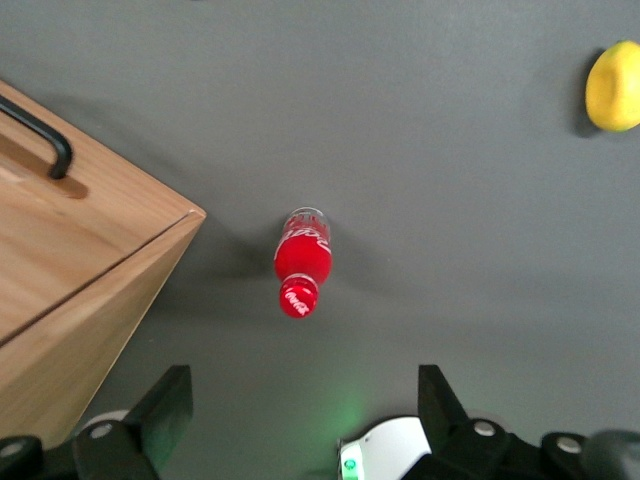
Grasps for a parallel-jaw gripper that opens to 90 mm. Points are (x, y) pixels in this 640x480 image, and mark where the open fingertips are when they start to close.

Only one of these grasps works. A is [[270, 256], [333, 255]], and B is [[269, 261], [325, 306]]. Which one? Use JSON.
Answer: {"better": "B", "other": "slips"}

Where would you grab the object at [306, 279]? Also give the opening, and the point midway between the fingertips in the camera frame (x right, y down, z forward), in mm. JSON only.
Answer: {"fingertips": [[268, 283], [330, 287]], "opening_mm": 48, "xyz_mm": [-19, 35, 303]}

